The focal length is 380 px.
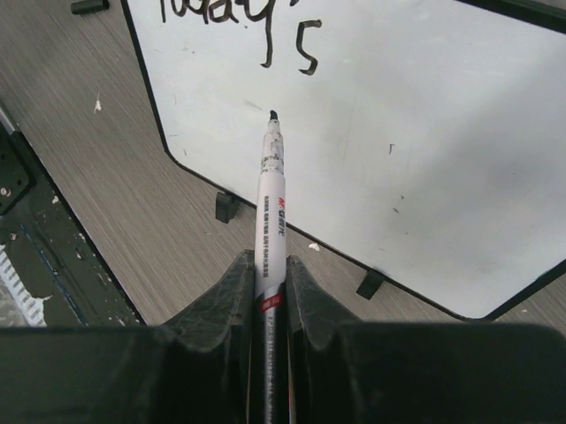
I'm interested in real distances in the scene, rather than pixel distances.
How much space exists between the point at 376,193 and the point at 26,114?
1.403 ft

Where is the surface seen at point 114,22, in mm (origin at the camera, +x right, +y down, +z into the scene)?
(-181, -204, 408)

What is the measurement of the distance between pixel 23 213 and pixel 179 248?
0.698 feet

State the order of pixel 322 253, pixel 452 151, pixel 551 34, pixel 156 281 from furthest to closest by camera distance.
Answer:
pixel 156 281 → pixel 322 253 → pixel 452 151 → pixel 551 34

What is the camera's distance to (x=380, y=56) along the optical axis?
17.4 centimetres

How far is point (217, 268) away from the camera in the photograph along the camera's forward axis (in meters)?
0.371

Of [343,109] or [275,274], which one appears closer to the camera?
[275,274]

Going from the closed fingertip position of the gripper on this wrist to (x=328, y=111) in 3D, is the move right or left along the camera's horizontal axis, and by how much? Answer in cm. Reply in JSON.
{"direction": "right", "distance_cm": 3.0}

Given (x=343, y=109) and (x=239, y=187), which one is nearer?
(x=343, y=109)

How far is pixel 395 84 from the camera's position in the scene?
180 millimetres

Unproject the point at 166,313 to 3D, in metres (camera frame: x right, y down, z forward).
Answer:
(-0.119, 0.104, 0.388)

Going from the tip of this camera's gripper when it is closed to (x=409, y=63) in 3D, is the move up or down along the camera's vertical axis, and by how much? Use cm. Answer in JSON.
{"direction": "up", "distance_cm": 8.6}

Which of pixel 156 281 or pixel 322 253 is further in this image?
pixel 156 281

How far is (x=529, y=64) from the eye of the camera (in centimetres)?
14.8

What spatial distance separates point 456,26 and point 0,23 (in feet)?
1.758

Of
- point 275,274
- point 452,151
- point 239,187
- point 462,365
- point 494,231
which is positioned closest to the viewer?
point 462,365

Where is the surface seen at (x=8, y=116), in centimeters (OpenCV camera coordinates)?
(-33.1, -11.6, 45.3)

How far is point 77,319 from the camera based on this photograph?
0.418 m

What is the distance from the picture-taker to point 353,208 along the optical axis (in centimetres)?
25.9

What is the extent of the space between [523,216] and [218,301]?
0.176 m

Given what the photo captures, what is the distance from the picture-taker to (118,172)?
0.406m

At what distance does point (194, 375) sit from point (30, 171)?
0.487 metres

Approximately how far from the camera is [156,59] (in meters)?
0.245

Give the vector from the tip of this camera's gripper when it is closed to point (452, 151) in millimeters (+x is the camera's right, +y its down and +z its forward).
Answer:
(89, -50, 41)

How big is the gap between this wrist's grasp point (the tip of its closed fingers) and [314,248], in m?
0.197

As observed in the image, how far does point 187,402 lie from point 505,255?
0.741 feet

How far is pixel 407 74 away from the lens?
0.175 meters
